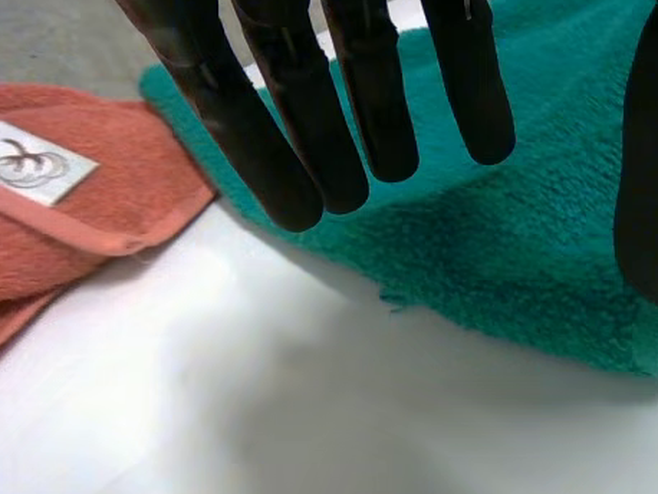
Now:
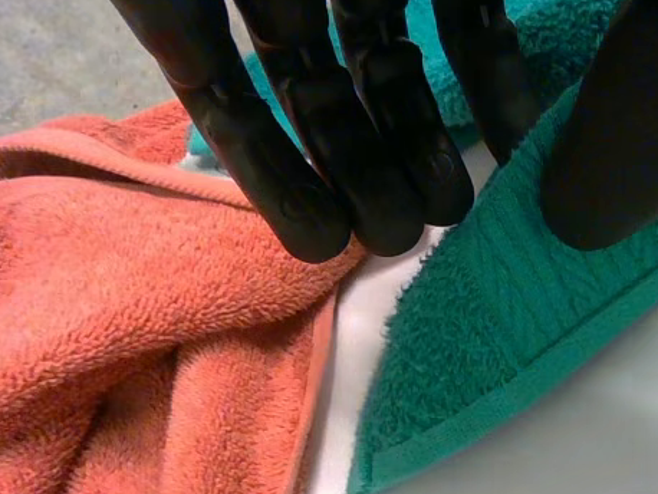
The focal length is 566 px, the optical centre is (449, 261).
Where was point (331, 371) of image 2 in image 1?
[2, 355]
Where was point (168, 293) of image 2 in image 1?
out of view
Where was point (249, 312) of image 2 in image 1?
out of view
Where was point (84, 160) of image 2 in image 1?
out of view
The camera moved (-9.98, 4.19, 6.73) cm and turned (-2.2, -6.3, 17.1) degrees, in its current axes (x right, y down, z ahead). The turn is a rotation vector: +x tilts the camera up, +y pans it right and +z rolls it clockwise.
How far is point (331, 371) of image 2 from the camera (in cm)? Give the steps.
Match in image 1: (2, 355)
Lens distortion: small
Without the rotation = (2, 355) rotated by (2.2, 6.3, -17.1) degrees = (137, 435)
Disparity in x = 137 - 331 = -194 px
Pixels from centre = 137 - 449 = -312 px
Depth = (focal length * move right - pixels from centre * move ahead) / disparity = (566 * (-9.98) - (-312) * 6.73) / (-194) = (-5648.68 - (-2099.76)) / (-194) = -3548.92 / (-194) = 18.3 cm
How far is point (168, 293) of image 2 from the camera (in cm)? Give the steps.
Match in image 1: out of view, so can't triangulate
Depth: about 17.1 cm
